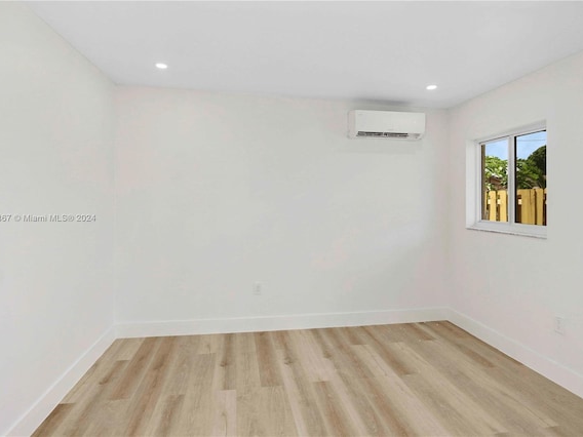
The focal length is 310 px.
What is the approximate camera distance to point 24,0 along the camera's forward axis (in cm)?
167

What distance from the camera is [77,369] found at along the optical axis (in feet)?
7.41

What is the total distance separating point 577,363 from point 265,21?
10.1 feet

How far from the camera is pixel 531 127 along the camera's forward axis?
264 cm

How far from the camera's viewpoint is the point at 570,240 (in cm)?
220

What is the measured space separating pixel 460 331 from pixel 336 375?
164cm

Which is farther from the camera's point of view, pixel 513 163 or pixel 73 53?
pixel 513 163

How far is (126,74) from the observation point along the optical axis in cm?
265

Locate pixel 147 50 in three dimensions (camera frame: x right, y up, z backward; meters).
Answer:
(-1.03, 1.20, -2.22)

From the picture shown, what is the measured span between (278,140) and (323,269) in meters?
1.44

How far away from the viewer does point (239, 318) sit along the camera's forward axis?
10.4 ft

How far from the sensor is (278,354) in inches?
106

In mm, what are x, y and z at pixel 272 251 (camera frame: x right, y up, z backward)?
(-196, -347, -3216)

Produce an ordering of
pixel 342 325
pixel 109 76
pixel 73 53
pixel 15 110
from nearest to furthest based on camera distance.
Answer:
1. pixel 15 110
2. pixel 73 53
3. pixel 109 76
4. pixel 342 325

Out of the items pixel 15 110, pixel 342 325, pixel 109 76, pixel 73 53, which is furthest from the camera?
pixel 342 325

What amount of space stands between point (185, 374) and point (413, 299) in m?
2.46

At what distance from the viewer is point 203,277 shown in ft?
10.2

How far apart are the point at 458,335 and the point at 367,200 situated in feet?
5.33

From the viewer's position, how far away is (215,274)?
10.2ft

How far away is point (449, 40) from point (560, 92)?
100 centimetres

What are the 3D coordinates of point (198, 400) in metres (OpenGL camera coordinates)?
(-0.61, -1.20, -2.05)

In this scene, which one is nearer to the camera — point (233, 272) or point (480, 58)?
point (480, 58)

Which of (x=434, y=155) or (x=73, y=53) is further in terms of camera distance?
(x=434, y=155)
